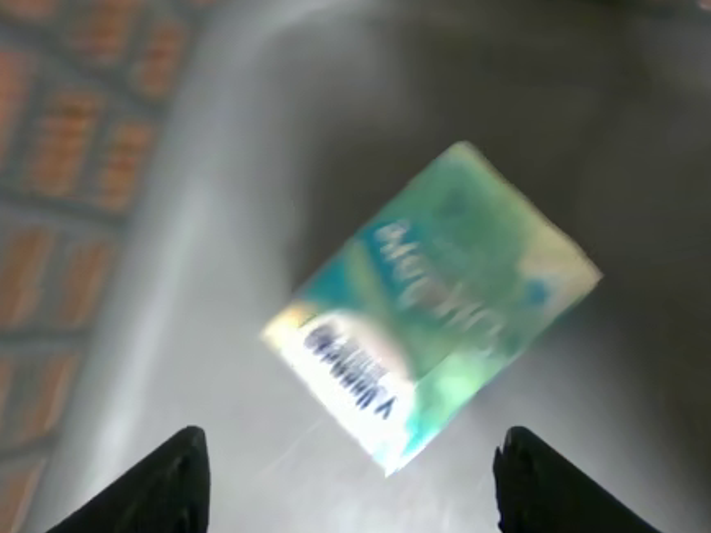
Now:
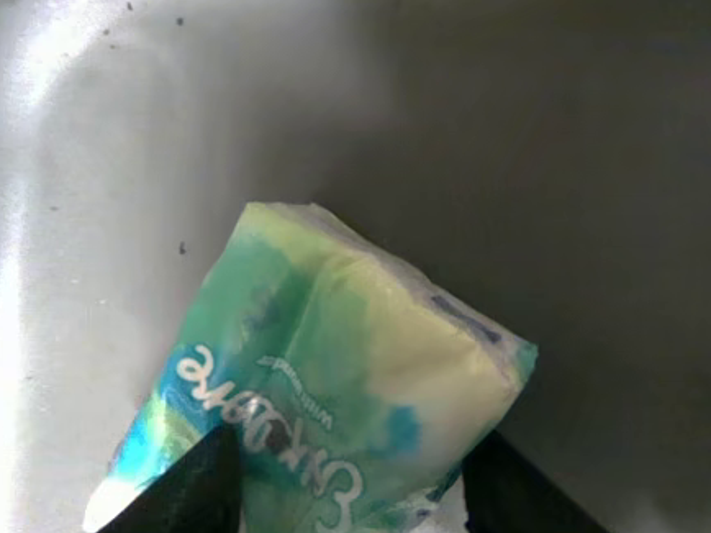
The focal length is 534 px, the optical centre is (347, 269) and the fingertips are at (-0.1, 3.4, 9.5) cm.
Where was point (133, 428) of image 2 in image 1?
[326, 269]
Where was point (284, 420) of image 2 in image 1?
[443, 284]
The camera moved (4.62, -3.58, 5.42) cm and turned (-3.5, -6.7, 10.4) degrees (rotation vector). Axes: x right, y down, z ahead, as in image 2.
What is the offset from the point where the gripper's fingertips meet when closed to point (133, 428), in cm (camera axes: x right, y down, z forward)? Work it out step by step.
Same point in image 1: (326, 269)
Lens distortion: small
With the camera's turn undone = (326, 269) rotated by (3.5, 6.7, -10.4) degrees = (386, 235)
Parallax in x = 386 − 133 = 253 px
Pixels from centre = 386 − 347 = 39 px
Depth = (focal length × move right − pixels from centre × move ahead) / parallax = (534 × 4.62 − 39 × 5.42) / 253 = (2467.08 − 211.38) / 253 = 2255.7 / 253 = 8.9 cm
Right of the camera = (x − centre x) × depth / focal length = (133 − 347) × 8.9 / 534 = -3.6 cm
Down from the camera = (y − centre y) × depth / focal length = (428 − 269) × 8.9 / 534 = 2.7 cm
Offset = (right, down, depth) − fingertips = (-3.6, 2.7, 8.9) − (-0.1, 3.4, 9.5) = (-3.5, -0.7, -0.6) cm
Is that point where the fingertips would close? maybe
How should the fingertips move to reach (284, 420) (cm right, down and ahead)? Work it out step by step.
Same point in image 1: (443, 284)
Lens distortion: small
With the camera's turn undone = (443, 284) rotated by (3.5, 6.7, -10.4) degrees = (507, 228)
Parallax in x = 507 − 284 = 223 px
Pixels from centre = 507 − 347 = 160 px
Depth = (focal length × move right − pixels from centre × move ahead) / parallax = (534 × 4.62 − 160 × 5.42) / 223 = (2467.08 − 867.2) / 223 = 1599.88 / 223 = 7.2 cm
Right of the camera = (x − centre x) × depth / focal length = (284 − 347) × 7.2 / 534 = -0.8 cm
Down from the camera = (y − centre y) × depth / focal length = (420 − 269) × 7.2 / 534 = 2.0 cm
Offset = (right, down, depth) − fingertips = (-0.8, 2.0, 7.2) − (-0.1, 3.4, 9.5) = (-0.7, -1.4, -2.3) cm
Is that point where the fingertips would close? no
